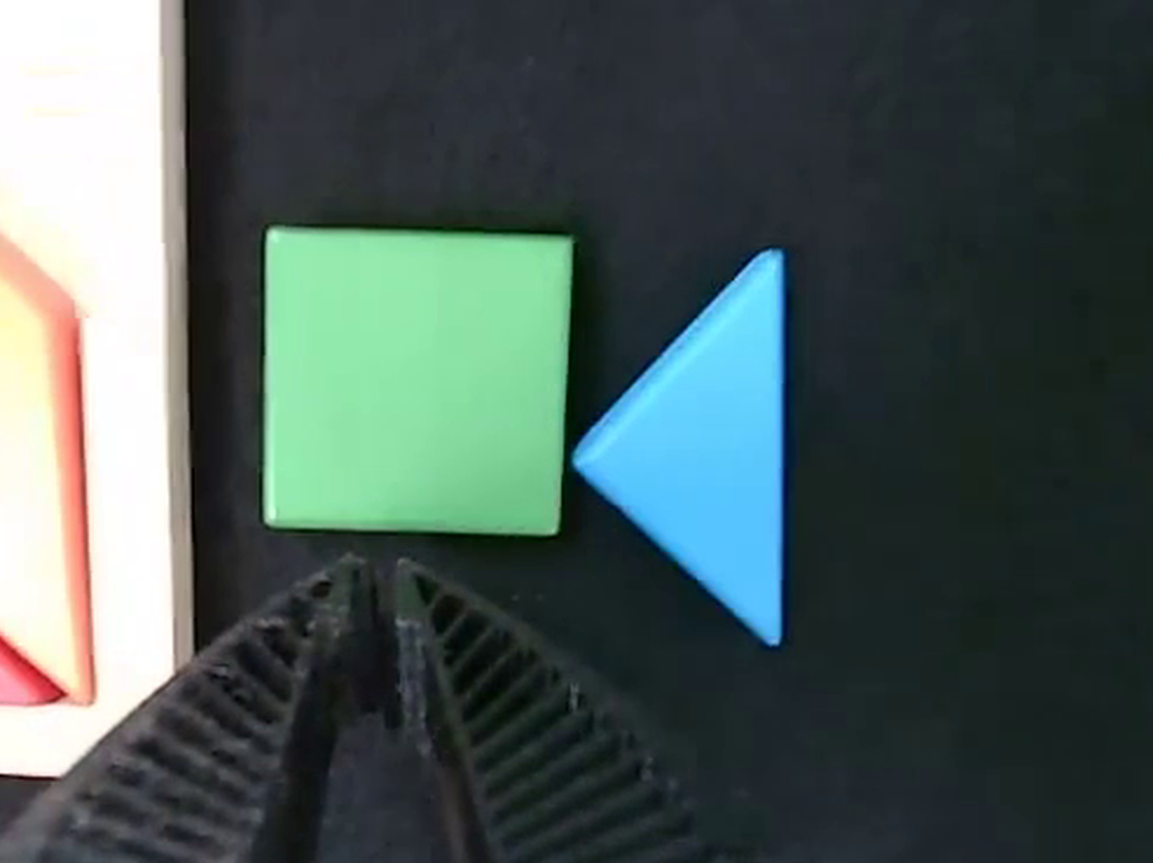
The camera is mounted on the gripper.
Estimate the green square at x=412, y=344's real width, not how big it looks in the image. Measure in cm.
~3.6 cm
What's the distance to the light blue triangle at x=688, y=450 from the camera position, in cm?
~13.0 cm
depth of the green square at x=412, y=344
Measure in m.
~0.128 m
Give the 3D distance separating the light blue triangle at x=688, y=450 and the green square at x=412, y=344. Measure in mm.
~36 mm
